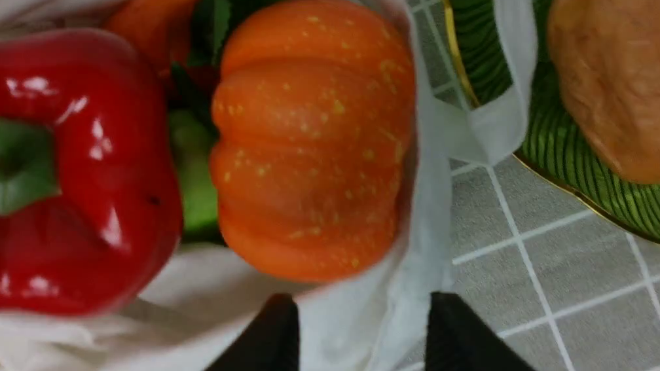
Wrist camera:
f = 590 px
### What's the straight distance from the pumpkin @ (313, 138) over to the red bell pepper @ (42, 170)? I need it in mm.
about 69 mm

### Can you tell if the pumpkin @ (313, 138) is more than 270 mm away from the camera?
nope

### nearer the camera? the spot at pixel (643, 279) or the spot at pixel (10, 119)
the spot at pixel (10, 119)

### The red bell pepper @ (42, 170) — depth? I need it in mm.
about 154 mm

